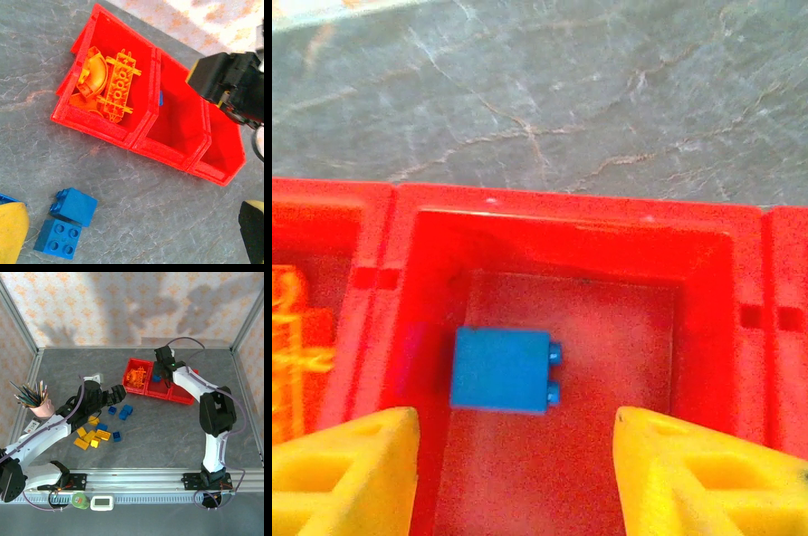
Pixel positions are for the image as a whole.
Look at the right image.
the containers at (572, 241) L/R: right
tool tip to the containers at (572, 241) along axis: 0.074 meters
